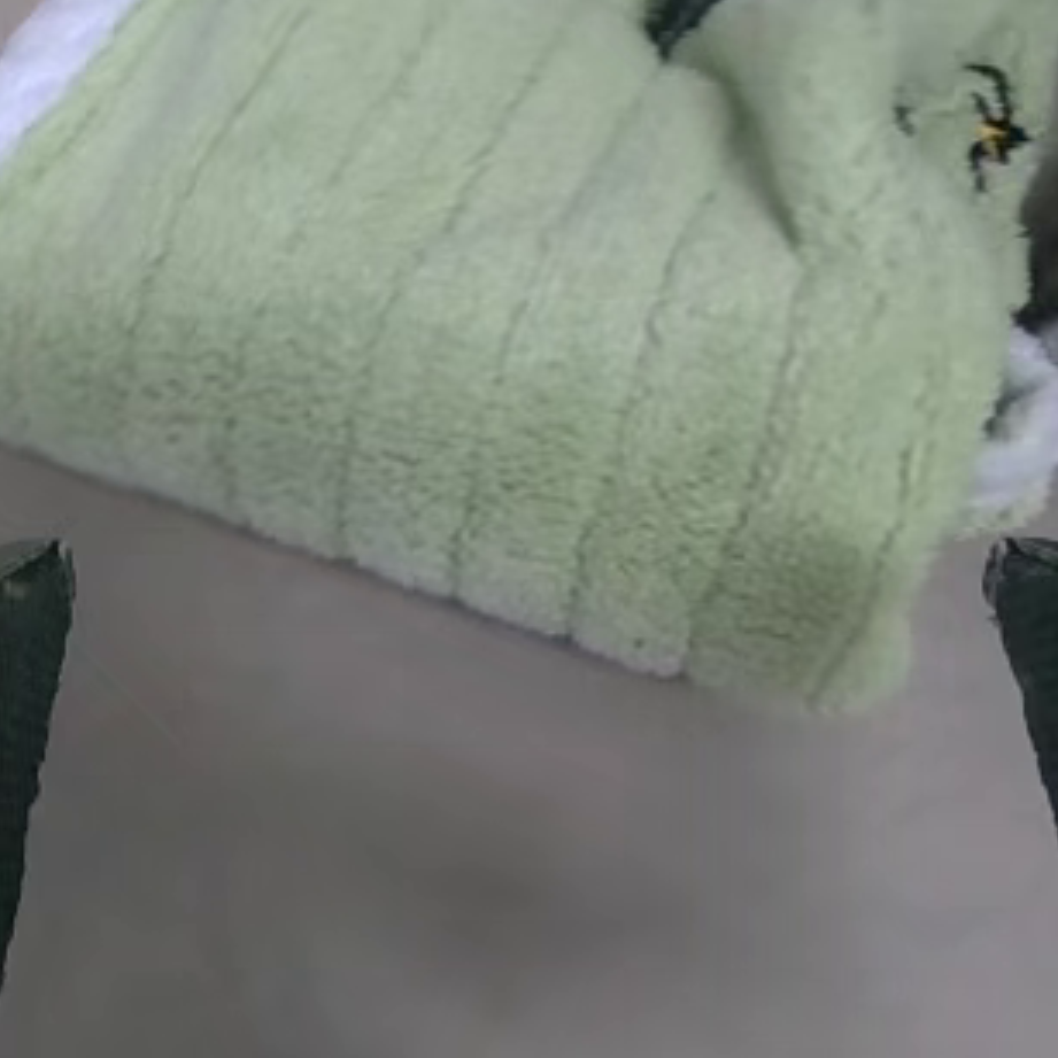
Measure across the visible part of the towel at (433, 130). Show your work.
Physical size: about 11.8 cm
Endpoints: (17, 41), (1021, 256)
Size in pixels = sqrt((1021 - 17)^2 + (256 - 41)^2) = 1027 px
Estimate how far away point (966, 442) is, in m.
0.134
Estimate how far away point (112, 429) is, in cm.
14.6
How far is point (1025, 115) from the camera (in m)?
0.173
